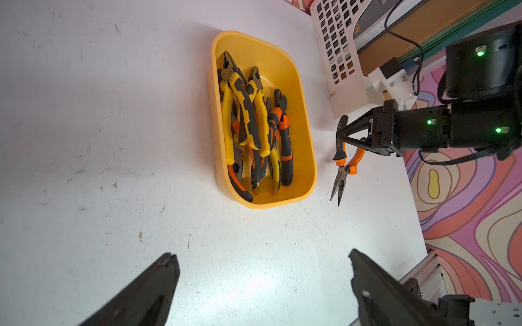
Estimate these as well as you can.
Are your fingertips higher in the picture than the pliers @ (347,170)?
No.

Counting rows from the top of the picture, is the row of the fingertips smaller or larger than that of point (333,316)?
The row number is smaller for the fingertips.

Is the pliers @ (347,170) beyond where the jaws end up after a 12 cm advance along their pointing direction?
Yes

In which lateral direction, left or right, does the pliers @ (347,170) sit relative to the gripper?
Going by the photo, right.

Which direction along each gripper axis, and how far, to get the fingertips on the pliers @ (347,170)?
The gripper should go 17.8 cm to the right, 10.2 cm down and 26.9 cm forward.

